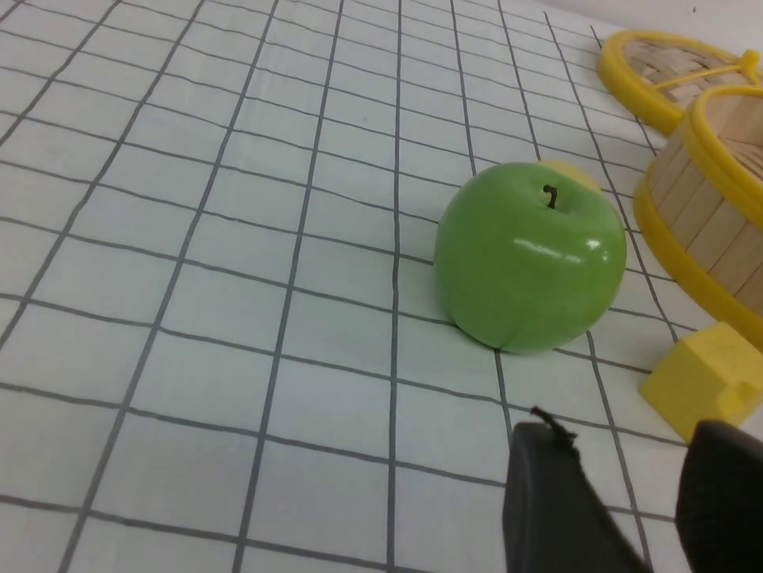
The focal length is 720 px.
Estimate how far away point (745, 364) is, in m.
0.307
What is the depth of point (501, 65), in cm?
57.8
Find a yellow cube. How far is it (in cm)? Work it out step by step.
Position in the image: (707, 383)
Edges: (668, 424), (749, 343)
Size in the image = √((749 − 668)² + (424 − 343)²) = 115 px
Real size ≈ 5.0 cm
Distance from the camera = focal length × real size / size in the image = 720 × 5.0 / 115 = 31.3 cm
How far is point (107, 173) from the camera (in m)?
0.346
